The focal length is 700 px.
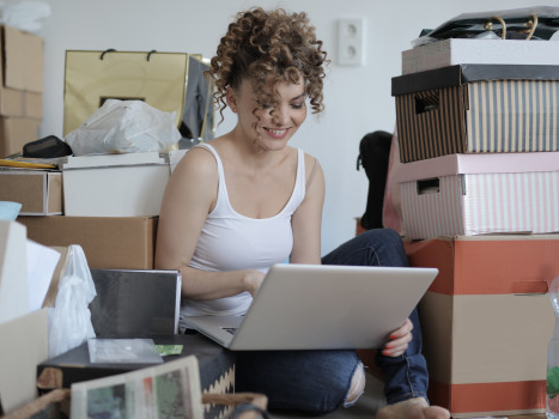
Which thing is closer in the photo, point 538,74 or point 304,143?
point 538,74

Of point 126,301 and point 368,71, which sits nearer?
point 126,301

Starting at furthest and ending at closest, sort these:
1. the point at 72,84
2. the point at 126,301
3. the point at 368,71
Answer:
the point at 368,71 → the point at 72,84 → the point at 126,301

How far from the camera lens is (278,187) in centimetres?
145

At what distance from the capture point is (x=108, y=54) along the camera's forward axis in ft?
6.01

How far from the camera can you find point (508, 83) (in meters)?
1.37

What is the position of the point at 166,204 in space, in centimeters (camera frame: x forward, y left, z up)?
(131, 21, 1)

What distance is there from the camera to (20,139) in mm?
2202

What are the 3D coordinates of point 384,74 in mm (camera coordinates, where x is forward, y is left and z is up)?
(2309, -345, 442)

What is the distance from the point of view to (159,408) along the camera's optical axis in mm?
855

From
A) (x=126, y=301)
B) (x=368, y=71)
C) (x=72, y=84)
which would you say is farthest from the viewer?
(x=368, y=71)

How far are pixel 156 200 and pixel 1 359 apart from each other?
0.63 meters

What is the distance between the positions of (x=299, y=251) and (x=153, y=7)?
4.02 feet

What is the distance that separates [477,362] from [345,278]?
464 millimetres

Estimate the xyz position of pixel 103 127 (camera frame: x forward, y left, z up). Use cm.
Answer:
(149, 37, 17)

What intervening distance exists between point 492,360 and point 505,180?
35cm

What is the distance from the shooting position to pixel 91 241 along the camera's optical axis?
1357mm

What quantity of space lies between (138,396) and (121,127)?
743 millimetres

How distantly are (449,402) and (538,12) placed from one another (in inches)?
32.1

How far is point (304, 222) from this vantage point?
1.49 meters

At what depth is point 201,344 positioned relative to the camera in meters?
1.14

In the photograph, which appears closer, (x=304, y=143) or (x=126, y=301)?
(x=126, y=301)

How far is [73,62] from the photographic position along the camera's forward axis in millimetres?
1822
